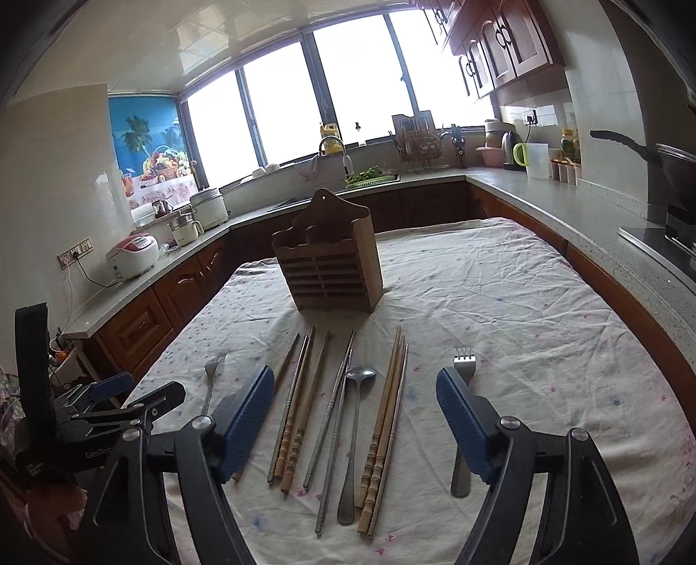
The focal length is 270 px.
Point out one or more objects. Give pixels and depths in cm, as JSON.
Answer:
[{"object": "metal spoon", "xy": [356, 430], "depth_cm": 23.1}]

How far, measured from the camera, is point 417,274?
18.66 inches

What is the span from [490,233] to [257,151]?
6.998 feet

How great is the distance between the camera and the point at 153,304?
96.7cm

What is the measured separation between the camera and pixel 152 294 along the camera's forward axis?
96.4 cm

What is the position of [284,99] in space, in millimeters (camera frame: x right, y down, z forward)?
(-576, -1647, 1717)

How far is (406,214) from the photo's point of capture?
1.35 metres

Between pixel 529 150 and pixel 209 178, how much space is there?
100.85 inches

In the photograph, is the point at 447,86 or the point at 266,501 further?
the point at 447,86

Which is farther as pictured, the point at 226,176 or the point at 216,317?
the point at 226,176

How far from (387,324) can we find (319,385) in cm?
13.0

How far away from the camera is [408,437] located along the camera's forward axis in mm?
213

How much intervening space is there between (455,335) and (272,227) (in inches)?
55.87

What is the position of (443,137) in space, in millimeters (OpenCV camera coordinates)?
(568, -1025, 1418)

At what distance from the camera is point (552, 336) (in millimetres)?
254

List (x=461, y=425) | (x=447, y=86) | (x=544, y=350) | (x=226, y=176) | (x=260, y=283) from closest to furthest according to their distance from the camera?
(x=461, y=425) → (x=544, y=350) → (x=260, y=283) → (x=447, y=86) → (x=226, y=176)

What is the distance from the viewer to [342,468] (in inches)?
7.81

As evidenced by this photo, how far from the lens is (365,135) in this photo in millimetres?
1779
